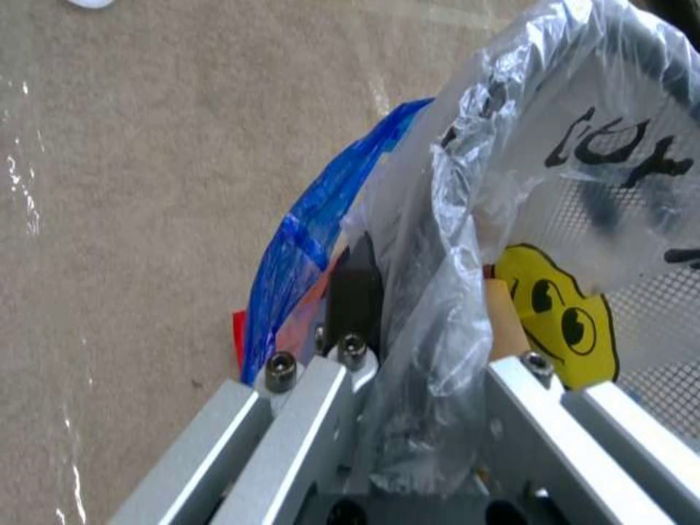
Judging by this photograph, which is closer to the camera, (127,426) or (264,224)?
(127,426)

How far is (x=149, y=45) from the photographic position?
19.09 inches

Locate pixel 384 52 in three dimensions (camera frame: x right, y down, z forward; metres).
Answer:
(0.072, -0.321, 0.725)

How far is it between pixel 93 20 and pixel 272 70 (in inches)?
9.36

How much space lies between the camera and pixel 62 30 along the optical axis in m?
0.433

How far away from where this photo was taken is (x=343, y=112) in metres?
0.622

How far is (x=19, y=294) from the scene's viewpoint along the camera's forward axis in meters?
0.349

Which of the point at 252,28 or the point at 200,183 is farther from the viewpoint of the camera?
the point at 252,28

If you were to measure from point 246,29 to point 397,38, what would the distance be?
13.26 inches

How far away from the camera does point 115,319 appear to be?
380 millimetres

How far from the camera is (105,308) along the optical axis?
37.9 cm

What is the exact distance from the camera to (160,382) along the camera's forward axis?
38.3 centimetres

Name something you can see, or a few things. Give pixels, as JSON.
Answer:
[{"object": "clear liner bag", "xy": [467, 219]}, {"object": "trash bin", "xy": [320, 240]}]

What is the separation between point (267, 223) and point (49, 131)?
25.6 cm

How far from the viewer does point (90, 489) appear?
1.079 ft

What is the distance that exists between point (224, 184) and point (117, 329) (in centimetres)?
18.6

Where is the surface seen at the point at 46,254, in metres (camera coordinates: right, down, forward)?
(-0.316, -0.006, 0.368)

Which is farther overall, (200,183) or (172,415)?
(200,183)
